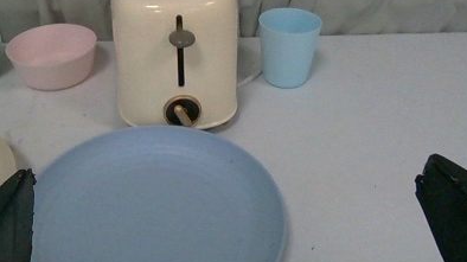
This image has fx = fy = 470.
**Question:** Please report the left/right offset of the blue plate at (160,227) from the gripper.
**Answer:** 1.7 cm left.

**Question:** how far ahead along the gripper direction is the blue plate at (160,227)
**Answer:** Approximately 20.9 cm.

